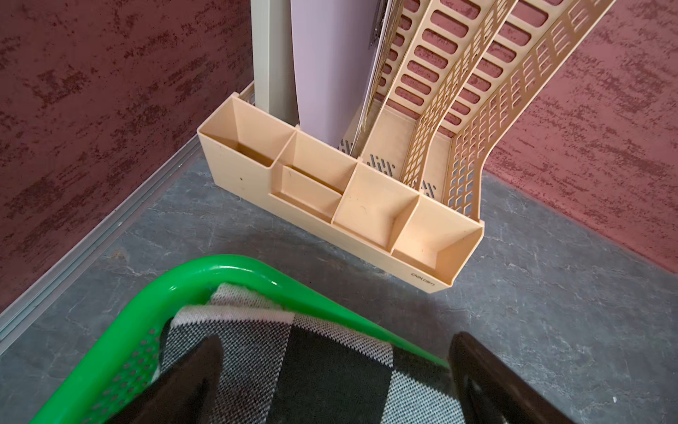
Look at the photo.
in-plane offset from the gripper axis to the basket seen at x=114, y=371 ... 14 centimeters left, 6 centimeters down
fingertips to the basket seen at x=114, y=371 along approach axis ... 3 centimeters
